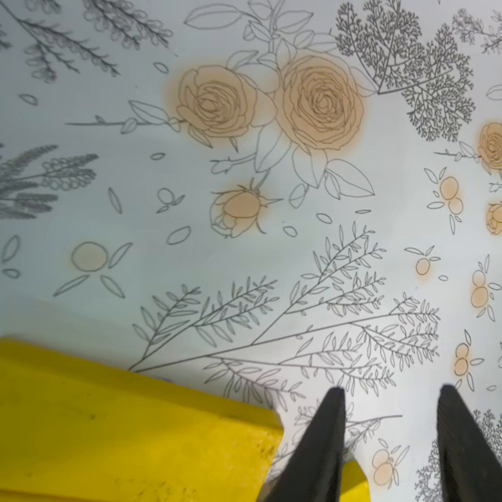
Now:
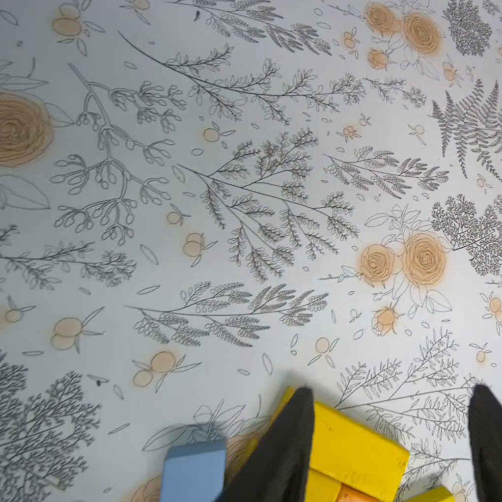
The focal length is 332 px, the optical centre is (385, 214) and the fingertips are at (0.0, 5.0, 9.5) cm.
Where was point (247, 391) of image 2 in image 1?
out of view
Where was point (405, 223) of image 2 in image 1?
[280, 32]
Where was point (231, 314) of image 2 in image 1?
out of view
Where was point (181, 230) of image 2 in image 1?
out of view
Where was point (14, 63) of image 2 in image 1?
out of view
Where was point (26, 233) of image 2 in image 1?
out of view
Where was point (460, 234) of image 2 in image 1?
[392, 67]
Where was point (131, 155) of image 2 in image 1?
out of view
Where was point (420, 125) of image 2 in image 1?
out of view
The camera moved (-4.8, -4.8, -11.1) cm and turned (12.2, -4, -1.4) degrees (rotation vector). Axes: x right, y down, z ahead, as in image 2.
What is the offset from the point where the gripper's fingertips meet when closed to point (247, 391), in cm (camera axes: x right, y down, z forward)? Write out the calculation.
Match in image 1: out of view, so can't triangulate
Depth by eye ≈ 19.9 cm
Right of the camera ≈ -8.3 cm
Down from the camera ≈ 10.0 cm
Offset = (right, down, depth) − fingertips = (-8.3, 10.0, 19.9) − (0.0, 5.0, 9.5) = (-8.3, 5.0, 10.4) cm
Between the fingers? no
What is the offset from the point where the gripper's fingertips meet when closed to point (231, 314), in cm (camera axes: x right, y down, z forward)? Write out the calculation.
Match in image 1: out of view, so can't triangulate
Depth by eye ≈ 20.2 cm
Right of the camera ≈ -9.4 cm
Down from the camera ≈ 5.7 cm
Offset = (right, down, depth) − fingertips = (-9.4, 5.7, 20.2) − (0.0, 5.0, 9.5) = (-9.4, 0.7, 10.7) cm
Between the fingers? no
